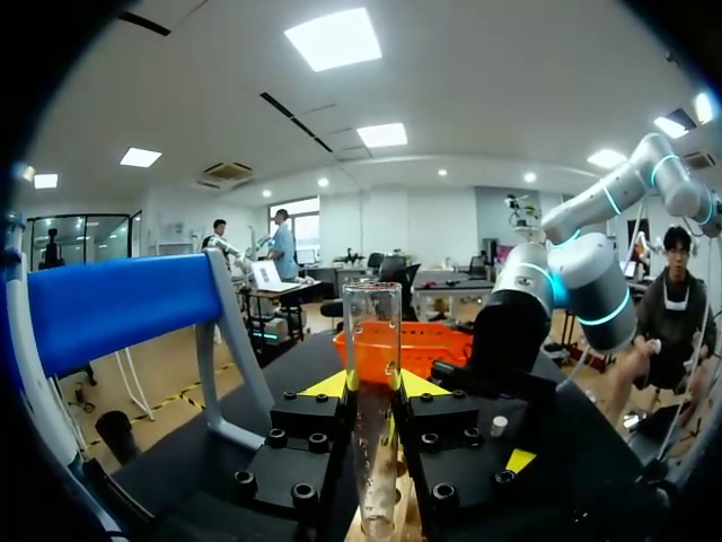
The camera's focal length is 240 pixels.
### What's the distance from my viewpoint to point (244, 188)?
Approximately 4.039 meters.

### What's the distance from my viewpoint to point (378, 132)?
Approximately 2.694 meters.

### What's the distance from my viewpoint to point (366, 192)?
Approximately 5.148 meters.

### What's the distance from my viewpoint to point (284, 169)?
Approximately 3.791 meters.

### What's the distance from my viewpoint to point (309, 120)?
Approximately 2.276 meters.

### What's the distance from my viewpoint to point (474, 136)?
Approximately 2.669 meters.

